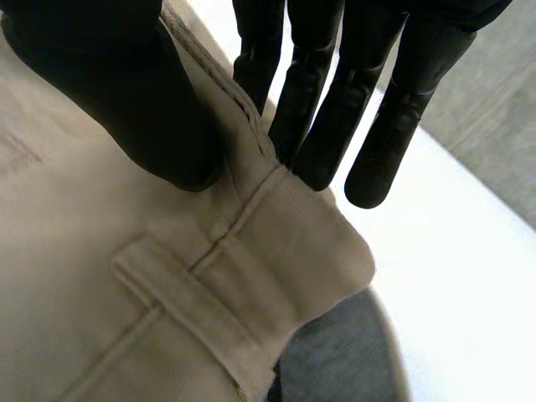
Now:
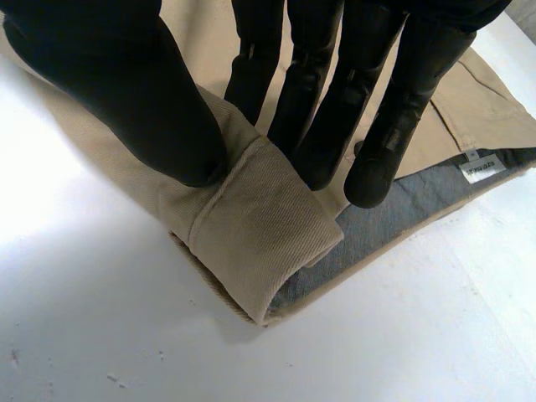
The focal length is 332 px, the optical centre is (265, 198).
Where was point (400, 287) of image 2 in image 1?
out of view
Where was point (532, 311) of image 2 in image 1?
out of view
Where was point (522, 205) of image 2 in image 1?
out of view
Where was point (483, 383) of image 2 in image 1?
out of view
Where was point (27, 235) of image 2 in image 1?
out of view
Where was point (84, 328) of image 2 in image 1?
out of view
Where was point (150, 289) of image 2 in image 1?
out of view
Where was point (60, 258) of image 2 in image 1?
out of view
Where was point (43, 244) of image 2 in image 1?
out of view
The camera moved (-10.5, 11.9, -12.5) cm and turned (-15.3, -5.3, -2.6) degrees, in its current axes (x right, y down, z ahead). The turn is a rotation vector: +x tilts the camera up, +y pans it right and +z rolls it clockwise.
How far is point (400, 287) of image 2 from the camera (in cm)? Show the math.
Same point in image 1: out of view, so can't triangulate
Estimated depth ≈ 18.1 cm
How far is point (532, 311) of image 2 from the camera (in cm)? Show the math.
Same point in image 1: out of view, so can't triangulate
Estimated depth ≈ 21.6 cm
